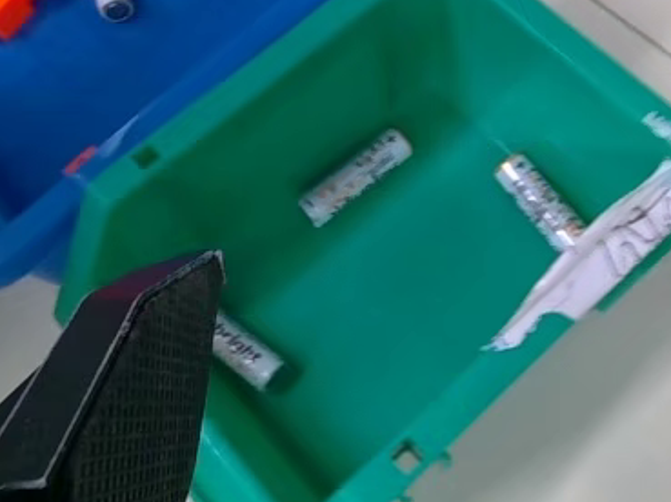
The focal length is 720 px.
The spot at 462,175 is how far from the batteries at 355,177? No need to be exact.
approx. 4 centimetres
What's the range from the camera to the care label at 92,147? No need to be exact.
not found
